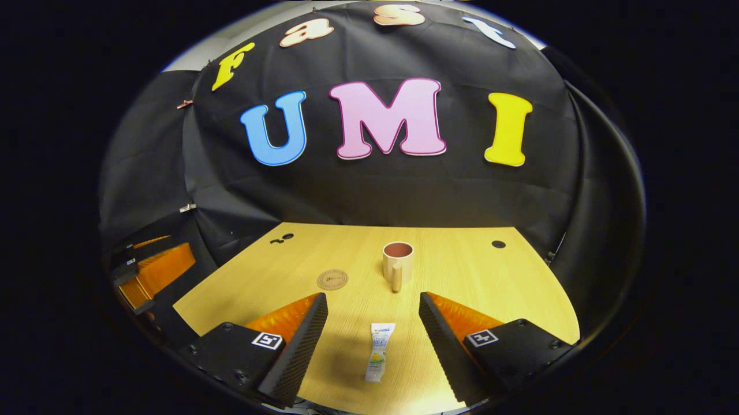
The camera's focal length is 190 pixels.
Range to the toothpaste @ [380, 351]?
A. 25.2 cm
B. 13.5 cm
A. 25.2 cm
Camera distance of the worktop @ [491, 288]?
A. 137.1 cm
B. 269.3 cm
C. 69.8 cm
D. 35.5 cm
D. 35.5 cm
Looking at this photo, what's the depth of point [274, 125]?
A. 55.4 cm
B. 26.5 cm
A. 55.4 cm
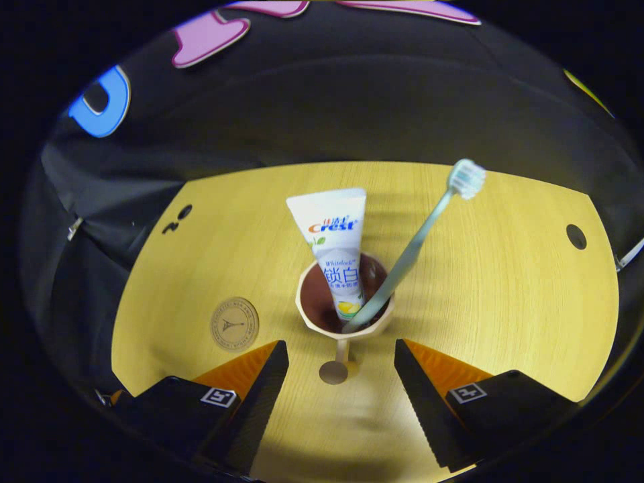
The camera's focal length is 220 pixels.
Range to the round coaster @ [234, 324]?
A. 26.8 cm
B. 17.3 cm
A. 26.8 cm
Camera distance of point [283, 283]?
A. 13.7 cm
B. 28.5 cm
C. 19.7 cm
B. 28.5 cm
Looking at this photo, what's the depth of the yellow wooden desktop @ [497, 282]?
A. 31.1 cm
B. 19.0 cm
B. 19.0 cm
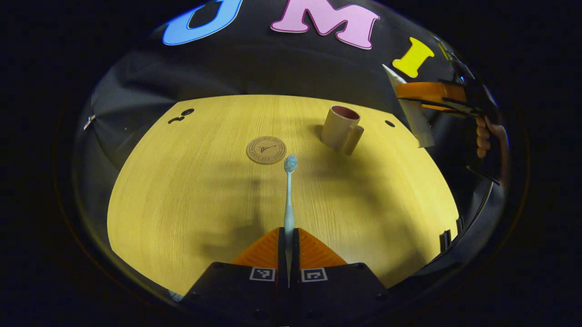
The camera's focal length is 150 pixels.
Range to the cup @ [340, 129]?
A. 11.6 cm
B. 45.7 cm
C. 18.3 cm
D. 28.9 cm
D. 28.9 cm
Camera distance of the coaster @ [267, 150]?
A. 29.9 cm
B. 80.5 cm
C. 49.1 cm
A. 29.9 cm
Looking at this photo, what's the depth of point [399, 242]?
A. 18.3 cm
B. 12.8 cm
A. 18.3 cm
